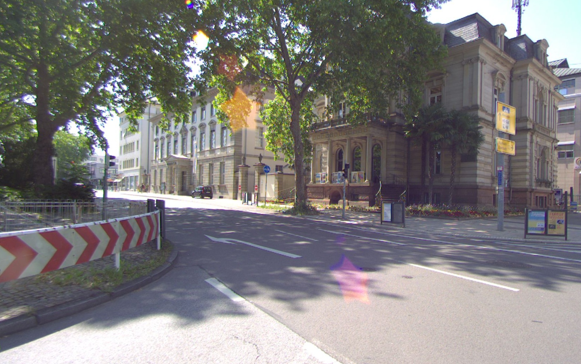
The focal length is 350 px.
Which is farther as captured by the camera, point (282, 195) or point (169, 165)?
point (169, 165)

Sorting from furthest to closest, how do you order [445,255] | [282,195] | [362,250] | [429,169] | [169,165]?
1. [169,165]
2. [282,195]
3. [429,169]
4. [362,250]
5. [445,255]

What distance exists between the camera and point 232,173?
44.2 metres

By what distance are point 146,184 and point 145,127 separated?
1595cm

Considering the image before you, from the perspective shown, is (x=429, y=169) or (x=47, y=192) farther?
(x=429, y=169)

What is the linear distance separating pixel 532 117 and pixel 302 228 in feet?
88.2

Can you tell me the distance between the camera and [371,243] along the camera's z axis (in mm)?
9492

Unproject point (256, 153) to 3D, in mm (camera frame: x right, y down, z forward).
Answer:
(-4451, -3586, 46223)

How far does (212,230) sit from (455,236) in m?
8.51

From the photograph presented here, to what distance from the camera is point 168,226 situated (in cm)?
1323

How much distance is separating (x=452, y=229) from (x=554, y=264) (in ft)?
24.7

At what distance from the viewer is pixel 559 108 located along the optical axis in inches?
1748

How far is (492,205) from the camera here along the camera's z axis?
2574 centimetres

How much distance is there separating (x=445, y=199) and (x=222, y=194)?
2907 centimetres

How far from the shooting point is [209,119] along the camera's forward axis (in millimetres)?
49334

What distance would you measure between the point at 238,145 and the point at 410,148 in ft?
75.7

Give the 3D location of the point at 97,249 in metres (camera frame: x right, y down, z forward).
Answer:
(-2.96, 0.99, 5.54)

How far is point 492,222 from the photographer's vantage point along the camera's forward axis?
17.1m

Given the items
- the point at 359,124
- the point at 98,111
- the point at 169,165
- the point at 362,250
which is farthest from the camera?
the point at 169,165

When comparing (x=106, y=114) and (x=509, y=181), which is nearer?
(x=509, y=181)

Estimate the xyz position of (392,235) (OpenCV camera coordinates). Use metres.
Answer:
(3.41, 1.72, 11.50)

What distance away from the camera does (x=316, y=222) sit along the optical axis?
50.4 feet

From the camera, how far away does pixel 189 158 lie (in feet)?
179
